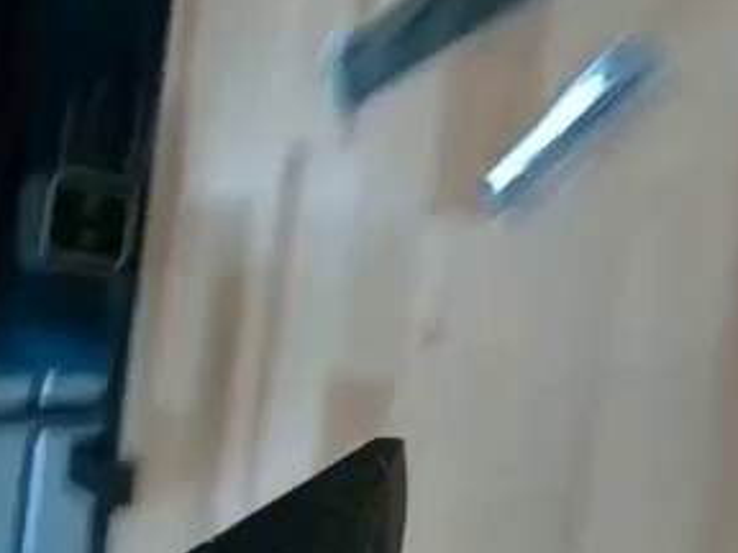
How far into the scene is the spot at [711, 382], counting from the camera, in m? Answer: The camera is 0.267 m from the spot at [711, 382].
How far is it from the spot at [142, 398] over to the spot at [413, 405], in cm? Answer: roughly 18.0 cm
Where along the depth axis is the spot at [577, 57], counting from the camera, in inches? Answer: I'd say 12.4 in.
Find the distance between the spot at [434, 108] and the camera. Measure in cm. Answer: Around 35.6 cm.
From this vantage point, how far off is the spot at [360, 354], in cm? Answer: It's about 37.0 cm away.
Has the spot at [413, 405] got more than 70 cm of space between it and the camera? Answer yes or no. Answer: No.
